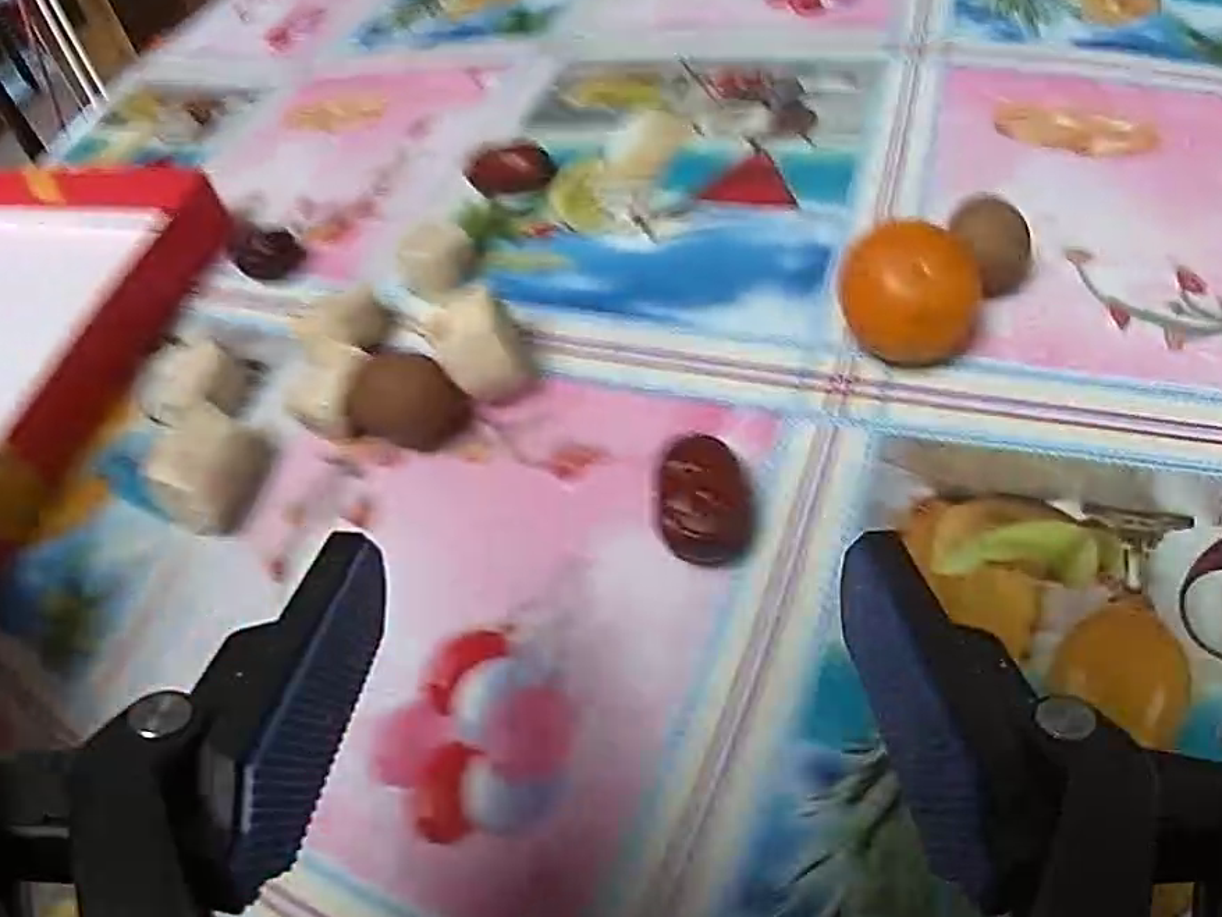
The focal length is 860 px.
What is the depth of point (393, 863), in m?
0.128
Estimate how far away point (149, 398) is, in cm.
23.7
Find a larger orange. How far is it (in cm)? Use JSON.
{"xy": [908, 284], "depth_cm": 16.7}
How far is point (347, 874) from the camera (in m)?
0.127
